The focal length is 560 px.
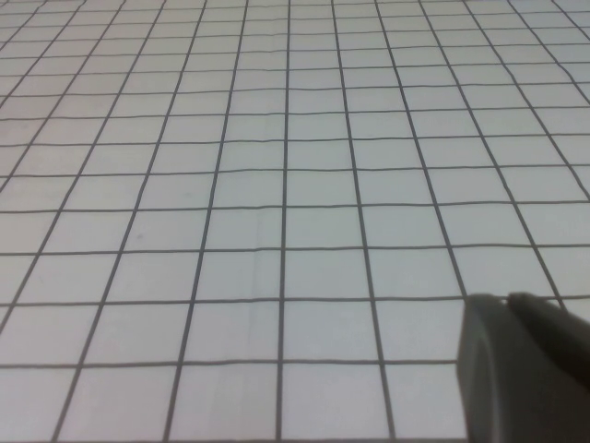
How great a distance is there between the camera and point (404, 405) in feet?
0.788

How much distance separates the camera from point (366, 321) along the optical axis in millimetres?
274

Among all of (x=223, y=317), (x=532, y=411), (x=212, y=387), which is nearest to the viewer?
(x=532, y=411)

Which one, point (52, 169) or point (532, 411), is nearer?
point (532, 411)

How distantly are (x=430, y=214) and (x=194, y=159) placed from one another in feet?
0.536

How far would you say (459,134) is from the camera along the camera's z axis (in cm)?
39.8

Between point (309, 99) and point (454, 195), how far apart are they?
15.4cm

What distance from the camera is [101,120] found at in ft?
1.409

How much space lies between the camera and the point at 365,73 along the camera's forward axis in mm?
474

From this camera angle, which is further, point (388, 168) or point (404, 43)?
point (404, 43)

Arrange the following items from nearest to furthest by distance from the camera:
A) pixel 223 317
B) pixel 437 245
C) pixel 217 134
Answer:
pixel 223 317 < pixel 437 245 < pixel 217 134

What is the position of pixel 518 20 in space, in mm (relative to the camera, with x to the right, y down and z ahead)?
(223, -200, 543)

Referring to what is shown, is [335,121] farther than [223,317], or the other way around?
[335,121]

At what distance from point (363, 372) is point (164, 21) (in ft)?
1.488

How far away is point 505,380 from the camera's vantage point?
0.266ft

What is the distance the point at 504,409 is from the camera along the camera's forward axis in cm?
7.5

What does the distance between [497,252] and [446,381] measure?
0.092 metres

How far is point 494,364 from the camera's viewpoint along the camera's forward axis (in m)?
0.089

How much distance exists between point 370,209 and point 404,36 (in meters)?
0.258

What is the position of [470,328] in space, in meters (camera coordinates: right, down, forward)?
(0.036, 0.020, 0.110)

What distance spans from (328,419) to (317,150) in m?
0.204

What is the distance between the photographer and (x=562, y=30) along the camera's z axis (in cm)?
52.2

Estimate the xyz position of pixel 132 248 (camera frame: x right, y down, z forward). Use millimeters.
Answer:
(-89, 12, 321)
